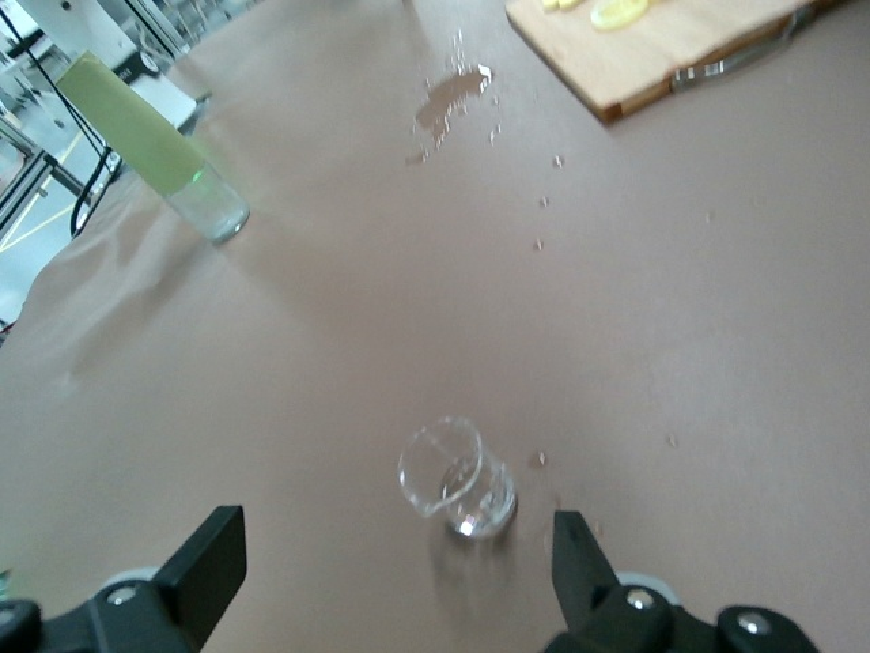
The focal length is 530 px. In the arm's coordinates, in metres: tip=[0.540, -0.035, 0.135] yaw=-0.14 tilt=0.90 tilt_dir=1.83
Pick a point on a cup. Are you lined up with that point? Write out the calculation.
Cup: at (451, 476)
Going straight down, the gripper lands at: (541, 607)
Gap right in the image ≈ -0.047 m
Gap up in the image ≈ 0.079 m
Image right, in the arm's axes = (cos(yaw), sin(yaw)) = (cos(-0.14), sin(-0.14)) = (0.990, -0.140)
Image up, in the arm's axes = (-sin(yaw), cos(yaw)) = (0.140, 0.990)
Move = gap right · image right + gap up · image up = -0.047 · (0.990, -0.140) + 0.079 · (0.140, 0.990) = (-0.035, 0.085) m
New position = tip + move = (0.540, -0.035) + (-0.035, 0.085) = (0.505, 0.050) m
Length of the move = √((-0.035)² + 0.085²) = 0.092 m
Lined up (within 0.02 m)? 0.092 ≥ 0.02, so no
